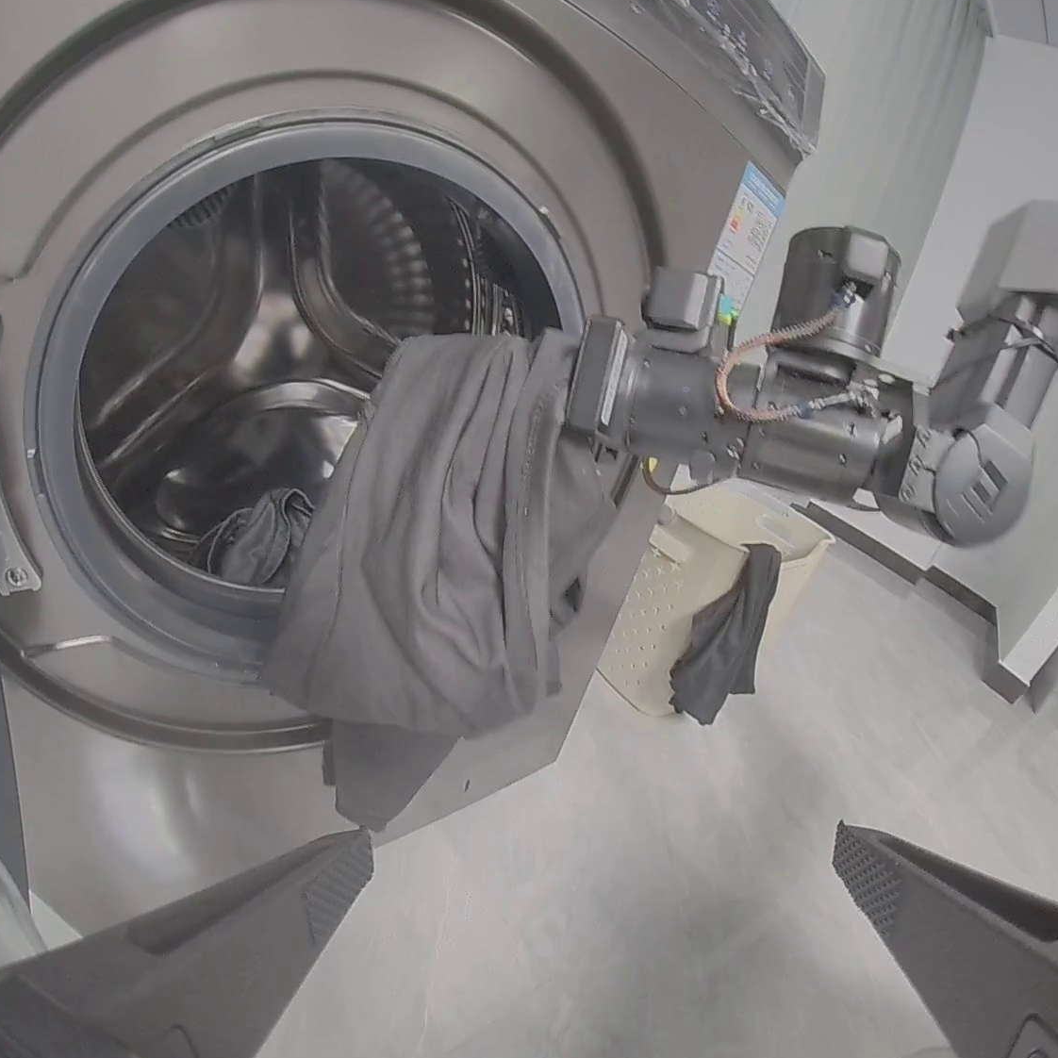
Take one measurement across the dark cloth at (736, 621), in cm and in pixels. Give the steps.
Actual span ≈ 28.1 cm
Endpoints: (695, 720), (770, 544)
Span in the image = √((770 − 695)² + (720 − 544)²) = 191 px
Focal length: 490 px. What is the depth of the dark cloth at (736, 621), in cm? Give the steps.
Depth = focal length × actual span ÷ span in the image = 490 × 28.1 ÷ 191 = 72.1 cm
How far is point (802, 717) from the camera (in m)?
0.97
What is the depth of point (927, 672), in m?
1.36
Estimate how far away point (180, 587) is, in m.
0.26
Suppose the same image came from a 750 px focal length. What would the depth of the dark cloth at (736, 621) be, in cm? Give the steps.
Depth = focal length × actual span ÷ span in the image = 750 × 28.1 ÷ 191 = 110.3 cm
